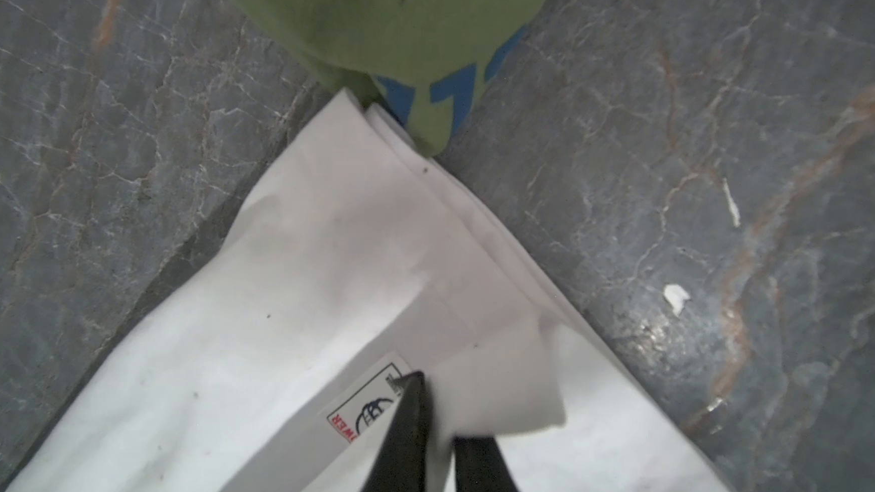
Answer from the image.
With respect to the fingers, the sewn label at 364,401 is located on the left.
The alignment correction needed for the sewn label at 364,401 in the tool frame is 1.3in to the left and 1.3in down.
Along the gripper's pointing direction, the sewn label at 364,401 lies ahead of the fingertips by 0.8in.
